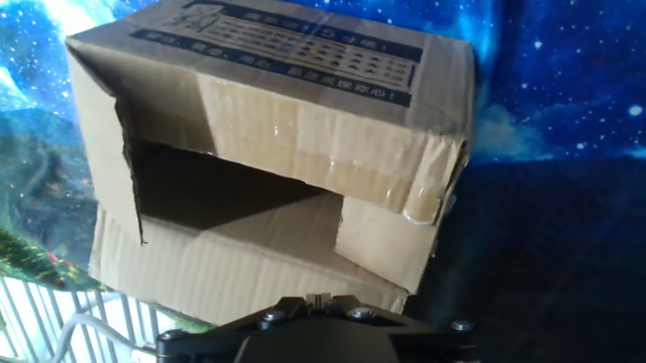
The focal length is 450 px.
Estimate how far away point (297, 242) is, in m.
0.290
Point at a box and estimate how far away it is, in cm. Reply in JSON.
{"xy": [306, 92], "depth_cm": 22.2}
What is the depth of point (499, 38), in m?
0.304
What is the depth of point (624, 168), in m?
0.341
